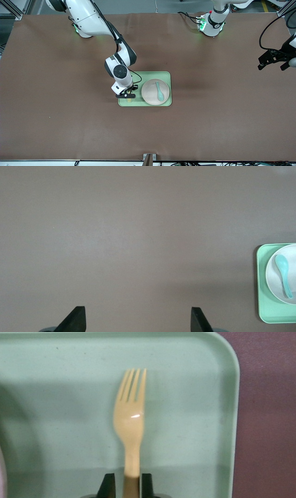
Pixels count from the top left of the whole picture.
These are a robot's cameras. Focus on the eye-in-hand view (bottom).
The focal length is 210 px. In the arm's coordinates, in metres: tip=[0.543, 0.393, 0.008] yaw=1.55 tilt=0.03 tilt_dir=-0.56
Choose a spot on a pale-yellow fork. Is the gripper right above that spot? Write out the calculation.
Pale-yellow fork: pixel (131, 421)
Where the gripper would land: (128, 485)
Gap right in the picture ~ 0.003 m
Gap up in the picture ~ 0.052 m
Picture right, in the arm's axes = (cos(yaw), sin(yaw)) = (cos(1.55), sin(1.55)) = (0.021, 1.000)
Picture up, in the arm's axes = (-sin(yaw), cos(yaw)) = (-1.000, 0.021)
Move = gap right * picture right + gap up * picture up = 0.003 * (0.021, 1.000) + 0.052 * (-1.000, 0.021) = (-0.052, 0.004) m
Target = tip + move = (0.543, 0.393) + (-0.052, 0.004) = (0.491, 0.397) m
Length of the move = sqrt((-0.052)**2 + 0.004**2) = 0.052 m
Lined up (within 0.02 m)? 0.052 >= 0.02, so no
